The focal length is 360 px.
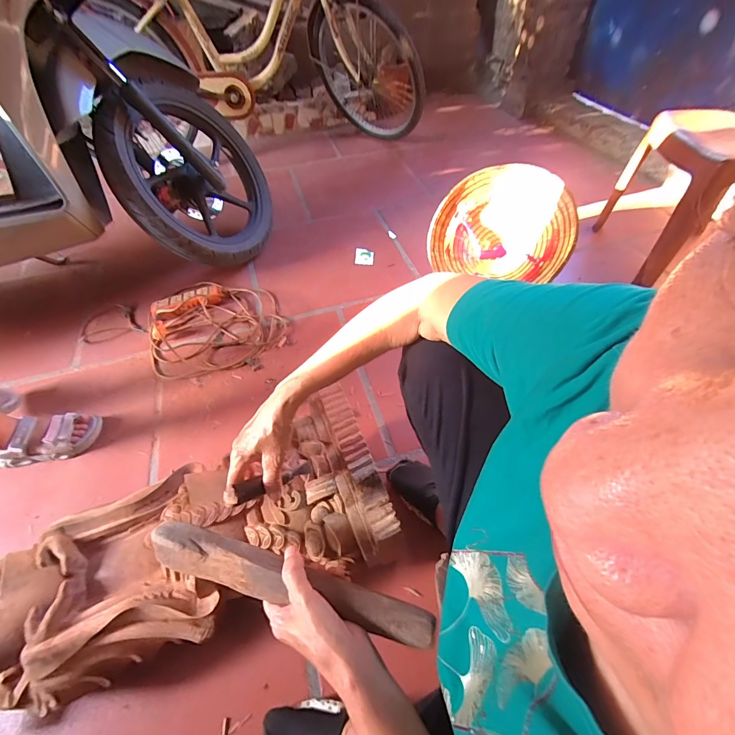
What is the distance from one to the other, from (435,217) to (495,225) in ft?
0.69

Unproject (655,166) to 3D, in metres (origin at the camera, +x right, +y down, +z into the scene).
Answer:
(1.206, -0.845, 1.502)

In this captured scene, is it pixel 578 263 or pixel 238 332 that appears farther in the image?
pixel 578 263

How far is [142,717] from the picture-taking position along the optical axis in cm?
54.9

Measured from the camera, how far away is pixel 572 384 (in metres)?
0.22

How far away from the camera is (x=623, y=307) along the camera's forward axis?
0.707 feet

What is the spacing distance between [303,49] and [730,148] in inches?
60.56

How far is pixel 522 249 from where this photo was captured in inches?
45.76

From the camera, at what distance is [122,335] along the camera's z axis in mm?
1045

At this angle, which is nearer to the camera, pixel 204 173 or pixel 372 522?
pixel 372 522

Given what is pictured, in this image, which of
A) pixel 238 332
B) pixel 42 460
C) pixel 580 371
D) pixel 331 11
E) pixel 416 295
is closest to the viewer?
pixel 580 371

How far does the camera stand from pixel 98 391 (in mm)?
915

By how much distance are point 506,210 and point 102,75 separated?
1114 mm

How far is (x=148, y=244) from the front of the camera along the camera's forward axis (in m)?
1.27

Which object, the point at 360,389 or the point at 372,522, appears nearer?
the point at 372,522

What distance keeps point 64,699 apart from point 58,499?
0.40 m

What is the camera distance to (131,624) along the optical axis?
1.636ft

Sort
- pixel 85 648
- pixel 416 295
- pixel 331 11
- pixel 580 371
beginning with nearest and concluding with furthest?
pixel 580 371 < pixel 416 295 < pixel 85 648 < pixel 331 11

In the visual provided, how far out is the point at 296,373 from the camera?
1.448ft

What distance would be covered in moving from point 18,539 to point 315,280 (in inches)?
35.97

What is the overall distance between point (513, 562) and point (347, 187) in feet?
4.87

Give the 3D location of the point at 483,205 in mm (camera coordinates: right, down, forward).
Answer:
(369, -516, 1142)

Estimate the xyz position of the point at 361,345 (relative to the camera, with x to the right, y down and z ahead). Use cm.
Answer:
(-0.7, -2.6, 42.5)
